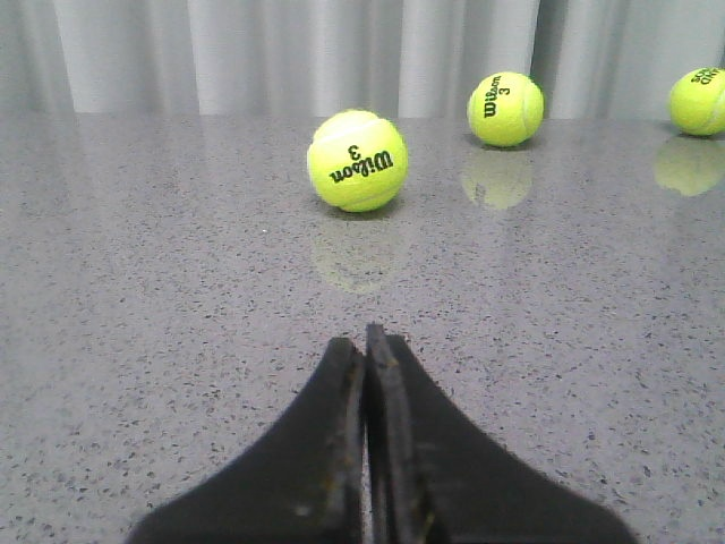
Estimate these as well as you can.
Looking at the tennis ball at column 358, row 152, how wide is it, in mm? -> Roughly 66 millimeters.
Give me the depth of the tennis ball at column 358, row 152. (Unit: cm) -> Estimated at 35 centimeters.
